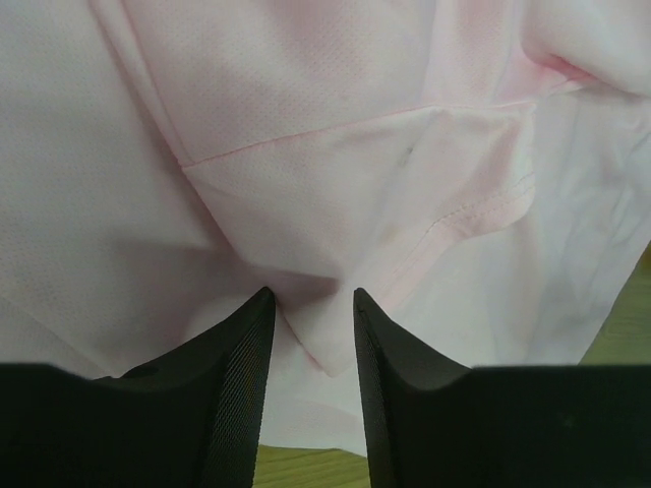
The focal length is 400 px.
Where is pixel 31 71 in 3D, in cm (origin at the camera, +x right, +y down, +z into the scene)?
(-7.8, -4.6, 10.3)

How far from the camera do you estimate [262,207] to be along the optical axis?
0.429ft

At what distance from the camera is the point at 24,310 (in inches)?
4.75

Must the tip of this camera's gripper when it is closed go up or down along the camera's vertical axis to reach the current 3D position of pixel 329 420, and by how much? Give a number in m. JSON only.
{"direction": "down", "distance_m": 0.074}

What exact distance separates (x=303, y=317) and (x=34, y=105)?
11.4 centimetres

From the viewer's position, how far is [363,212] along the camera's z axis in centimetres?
15.0

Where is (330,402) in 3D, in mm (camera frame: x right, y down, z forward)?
(1, 81, 210)

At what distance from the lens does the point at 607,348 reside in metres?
0.422

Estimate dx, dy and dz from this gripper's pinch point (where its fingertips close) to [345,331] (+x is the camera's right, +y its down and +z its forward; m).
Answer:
(0.014, 0.020, 0.037)

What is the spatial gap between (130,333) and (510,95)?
201 millimetres

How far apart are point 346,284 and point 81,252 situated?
9.6cm

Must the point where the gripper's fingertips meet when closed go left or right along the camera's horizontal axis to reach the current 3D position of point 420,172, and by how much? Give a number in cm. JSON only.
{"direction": "right", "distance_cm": 4.9}

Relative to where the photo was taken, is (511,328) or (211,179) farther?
(511,328)

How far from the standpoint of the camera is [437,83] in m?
0.171

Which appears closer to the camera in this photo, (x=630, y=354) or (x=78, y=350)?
(x=78, y=350)

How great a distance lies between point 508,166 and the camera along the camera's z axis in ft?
0.642

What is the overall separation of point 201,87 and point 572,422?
11.5 centimetres

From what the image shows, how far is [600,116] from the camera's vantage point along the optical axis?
0.254 metres

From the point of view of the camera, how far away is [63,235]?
0.119m

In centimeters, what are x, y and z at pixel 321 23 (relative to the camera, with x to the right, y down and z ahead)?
(-0.2, -6.5, 11.4)

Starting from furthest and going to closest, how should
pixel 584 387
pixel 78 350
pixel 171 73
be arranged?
pixel 78 350 → pixel 171 73 → pixel 584 387

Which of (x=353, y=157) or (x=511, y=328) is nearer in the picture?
(x=353, y=157)

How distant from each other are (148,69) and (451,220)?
151 millimetres

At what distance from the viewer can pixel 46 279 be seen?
12.1 cm

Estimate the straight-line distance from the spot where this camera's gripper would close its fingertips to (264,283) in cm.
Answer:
2.1

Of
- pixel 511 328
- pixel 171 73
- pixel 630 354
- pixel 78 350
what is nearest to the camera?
pixel 171 73
